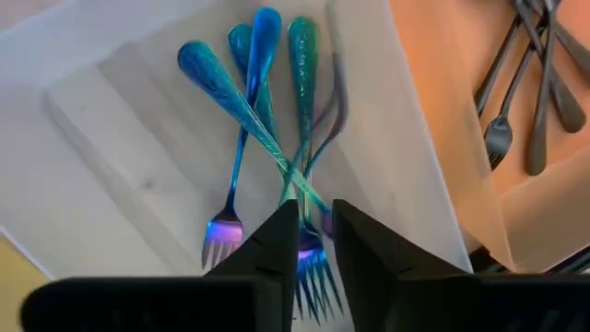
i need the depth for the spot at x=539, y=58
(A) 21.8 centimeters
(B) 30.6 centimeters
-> (A)
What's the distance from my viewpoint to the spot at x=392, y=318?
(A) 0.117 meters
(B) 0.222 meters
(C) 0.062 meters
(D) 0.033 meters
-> (C)
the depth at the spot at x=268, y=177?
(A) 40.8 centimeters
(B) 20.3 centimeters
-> (B)
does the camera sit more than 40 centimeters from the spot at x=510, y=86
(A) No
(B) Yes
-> (A)
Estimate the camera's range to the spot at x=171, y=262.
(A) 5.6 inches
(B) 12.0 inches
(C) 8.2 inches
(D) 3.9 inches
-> (C)
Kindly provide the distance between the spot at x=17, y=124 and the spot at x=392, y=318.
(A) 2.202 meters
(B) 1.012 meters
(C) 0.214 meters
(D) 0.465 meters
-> (C)
